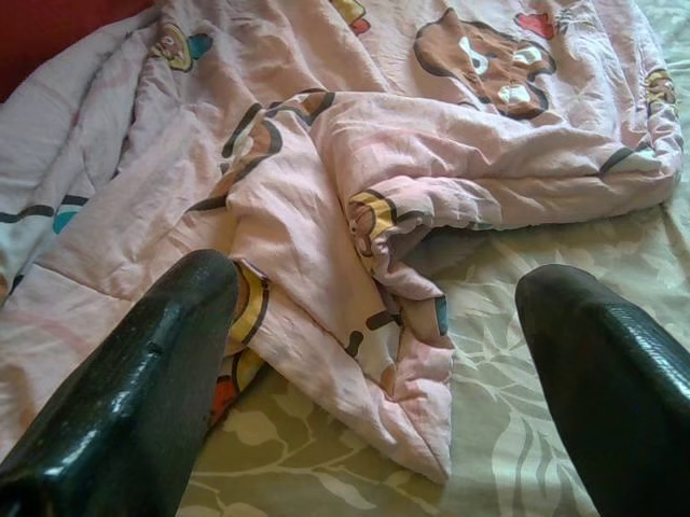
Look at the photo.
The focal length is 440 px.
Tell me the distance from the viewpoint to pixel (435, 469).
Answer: Depth: 11.7 inches.
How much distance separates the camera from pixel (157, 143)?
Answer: Roughly 17.3 inches.
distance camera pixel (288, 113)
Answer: Maybe 15.9 inches.
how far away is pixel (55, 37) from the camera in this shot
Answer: Close to 18.3 inches.
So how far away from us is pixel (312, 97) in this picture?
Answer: It's 17.3 inches away.
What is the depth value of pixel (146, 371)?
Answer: Approximately 2.4 inches.
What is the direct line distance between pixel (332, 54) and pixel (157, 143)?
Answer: Approximately 9.7 inches.
